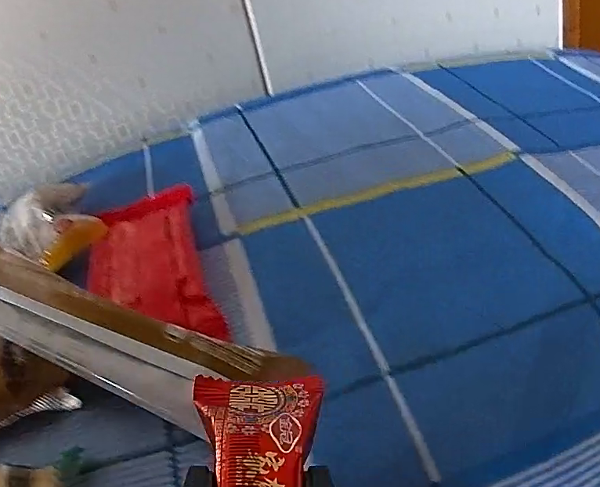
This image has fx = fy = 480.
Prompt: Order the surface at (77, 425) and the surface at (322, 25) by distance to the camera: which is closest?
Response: surface at (77, 425)

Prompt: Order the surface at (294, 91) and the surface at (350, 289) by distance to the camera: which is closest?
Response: surface at (350, 289)

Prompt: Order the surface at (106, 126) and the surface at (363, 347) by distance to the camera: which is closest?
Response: surface at (363, 347)

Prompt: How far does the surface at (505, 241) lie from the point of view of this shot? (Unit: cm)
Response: 20.8

